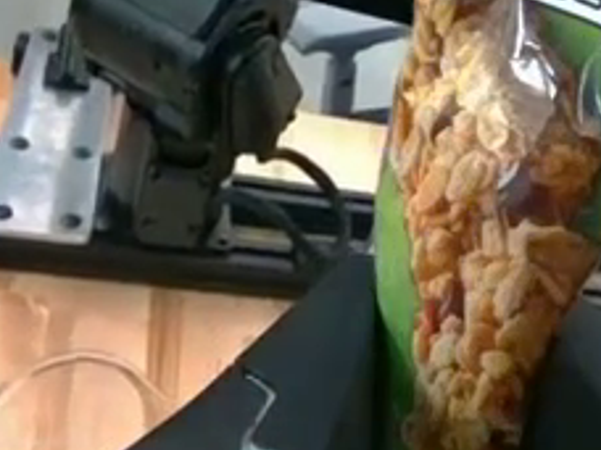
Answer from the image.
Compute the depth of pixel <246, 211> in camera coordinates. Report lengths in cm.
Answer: 45.5
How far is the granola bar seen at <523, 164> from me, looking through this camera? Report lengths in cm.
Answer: 7.6
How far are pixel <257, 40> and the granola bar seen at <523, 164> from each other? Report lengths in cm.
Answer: 27.7
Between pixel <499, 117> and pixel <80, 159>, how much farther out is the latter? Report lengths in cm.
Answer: 35.4
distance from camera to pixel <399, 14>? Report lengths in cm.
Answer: 68.5
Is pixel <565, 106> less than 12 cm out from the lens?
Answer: yep
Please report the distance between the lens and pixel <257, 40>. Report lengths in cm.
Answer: 34.2
